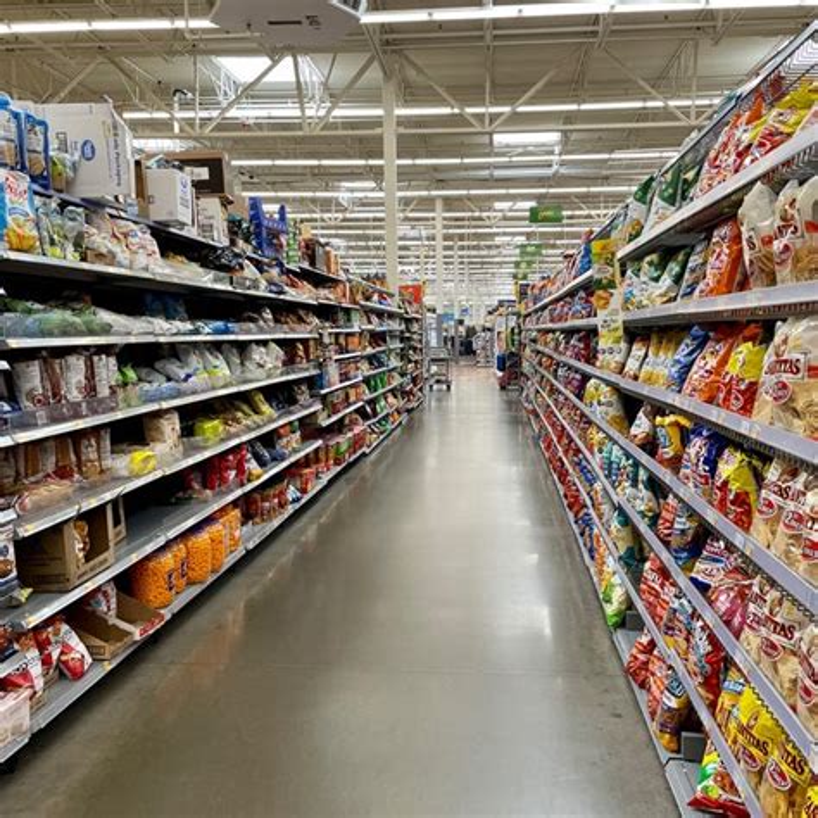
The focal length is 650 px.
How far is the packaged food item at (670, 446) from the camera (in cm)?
237.3
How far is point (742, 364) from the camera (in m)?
1.749
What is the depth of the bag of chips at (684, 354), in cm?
225.4
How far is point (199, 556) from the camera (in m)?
3.568
